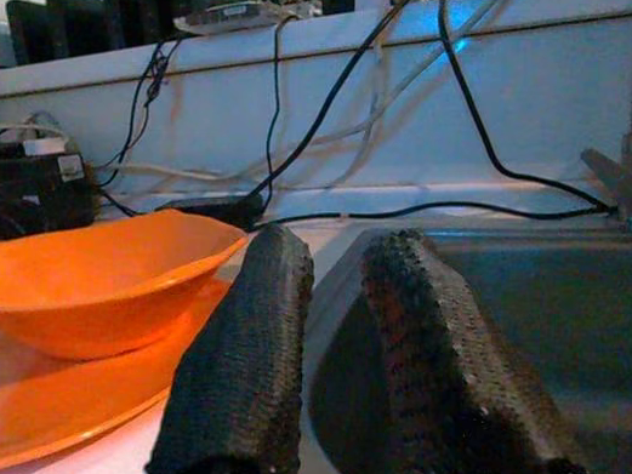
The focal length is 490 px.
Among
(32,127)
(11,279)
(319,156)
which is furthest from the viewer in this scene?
(32,127)

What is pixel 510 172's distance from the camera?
0.467 metres

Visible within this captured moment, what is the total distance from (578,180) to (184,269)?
17.12 inches

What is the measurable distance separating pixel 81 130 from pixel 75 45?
133mm

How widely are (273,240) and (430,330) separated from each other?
0.036 m

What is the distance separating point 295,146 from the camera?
59.5cm

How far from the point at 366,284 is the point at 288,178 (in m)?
0.528

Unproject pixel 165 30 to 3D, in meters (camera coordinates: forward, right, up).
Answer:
(0.676, -0.218, 0.298)

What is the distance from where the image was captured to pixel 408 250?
0.292 ft

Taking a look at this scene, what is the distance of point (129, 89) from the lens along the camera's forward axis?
2.141 ft

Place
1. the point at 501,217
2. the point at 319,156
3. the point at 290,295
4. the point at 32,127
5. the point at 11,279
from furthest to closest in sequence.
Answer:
the point at 32,127
the point at 319,156
the point at 501,217
the point at 11,279
the point at 290,295

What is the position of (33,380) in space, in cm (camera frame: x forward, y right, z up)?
(28.4, -16.6, -8.4)

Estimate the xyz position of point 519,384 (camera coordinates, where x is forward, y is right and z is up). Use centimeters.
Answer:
(6.3, 2.6, -1.9)

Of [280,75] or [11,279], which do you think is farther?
[280,75]

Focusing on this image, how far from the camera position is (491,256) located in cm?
46.5

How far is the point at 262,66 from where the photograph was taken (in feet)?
1.900

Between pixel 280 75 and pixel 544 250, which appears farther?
pixel 280 75

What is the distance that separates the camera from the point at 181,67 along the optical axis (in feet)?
1.985

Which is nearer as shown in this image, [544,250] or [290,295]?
[290,295]

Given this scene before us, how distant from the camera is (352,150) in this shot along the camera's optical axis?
58.4 cm

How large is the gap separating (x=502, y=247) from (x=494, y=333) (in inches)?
16.60

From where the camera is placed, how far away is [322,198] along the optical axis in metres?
0.603

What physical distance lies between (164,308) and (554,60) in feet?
1.469
